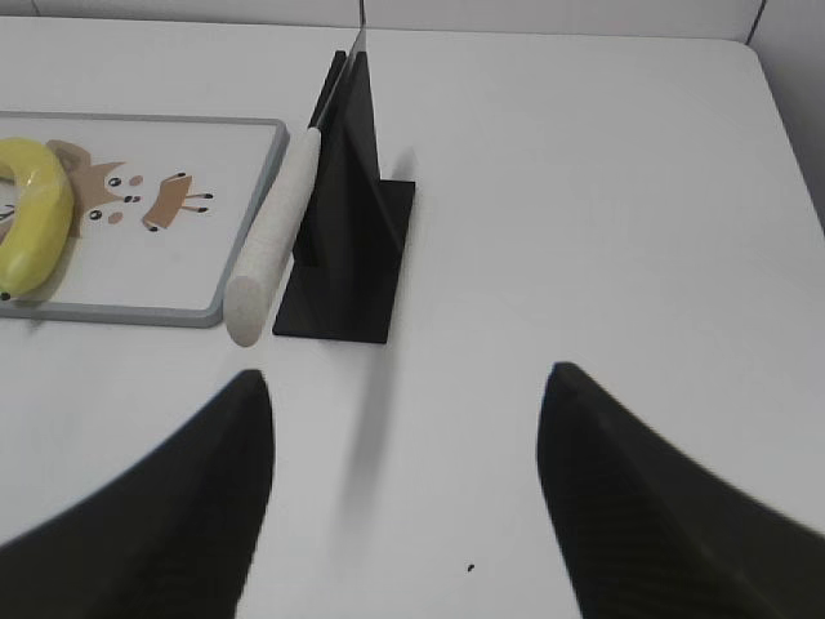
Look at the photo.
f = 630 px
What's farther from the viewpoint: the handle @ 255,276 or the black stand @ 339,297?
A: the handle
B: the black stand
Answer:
B
